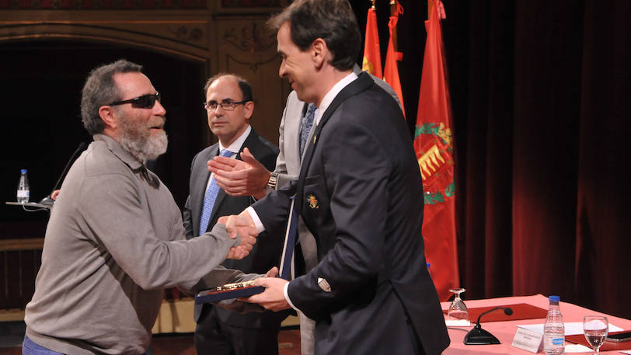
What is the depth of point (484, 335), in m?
2.32
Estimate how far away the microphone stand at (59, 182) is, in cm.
433.2
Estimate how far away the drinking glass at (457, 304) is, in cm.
264.1
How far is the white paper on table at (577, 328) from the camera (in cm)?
242.8
